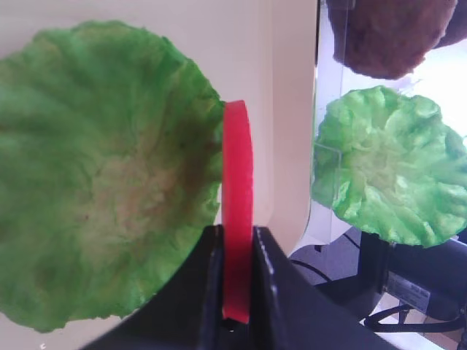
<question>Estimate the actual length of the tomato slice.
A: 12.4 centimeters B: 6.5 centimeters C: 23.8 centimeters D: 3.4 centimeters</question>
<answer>B</answer>
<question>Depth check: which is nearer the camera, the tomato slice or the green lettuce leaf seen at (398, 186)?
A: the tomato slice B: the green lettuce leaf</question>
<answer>A</answer>
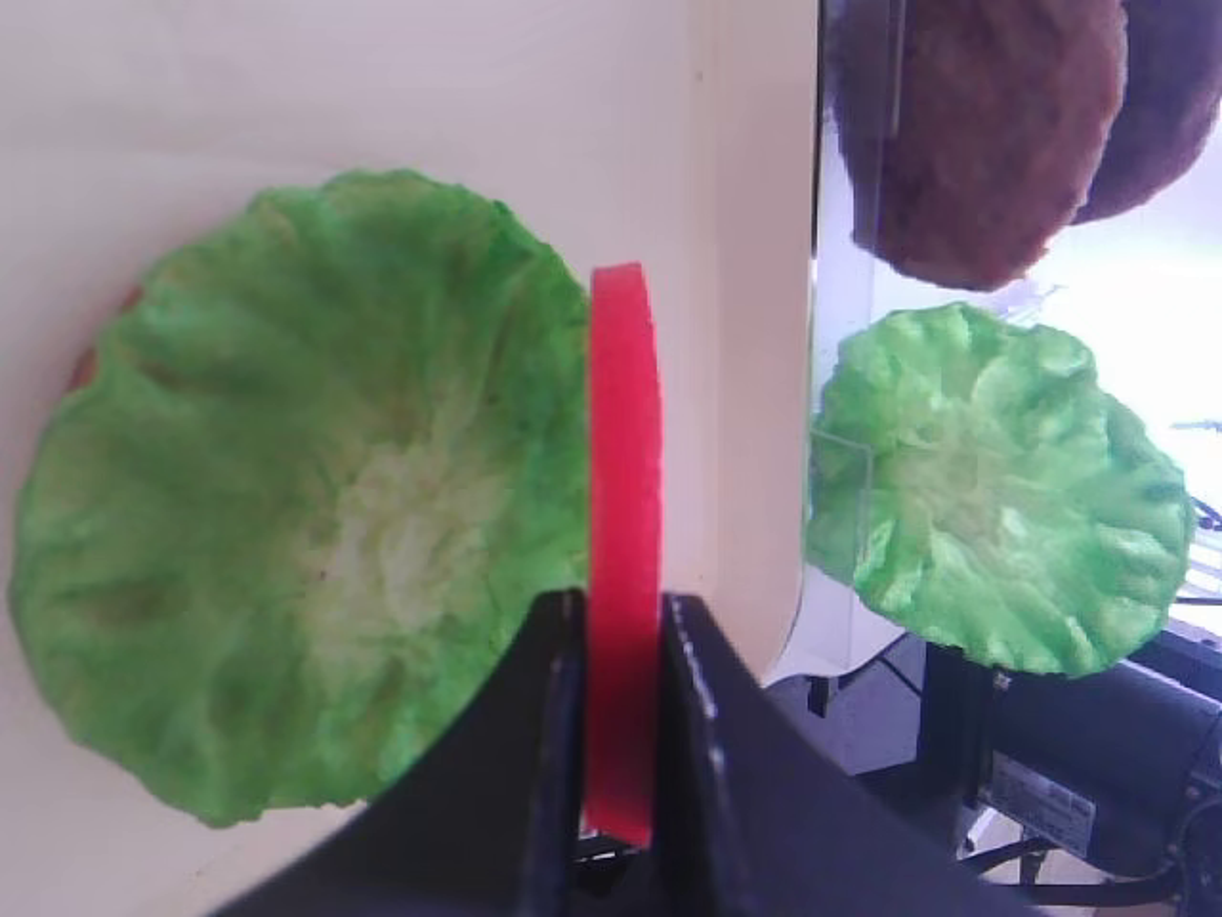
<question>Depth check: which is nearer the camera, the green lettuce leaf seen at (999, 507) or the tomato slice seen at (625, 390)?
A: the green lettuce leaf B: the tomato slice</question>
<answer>B</answer>
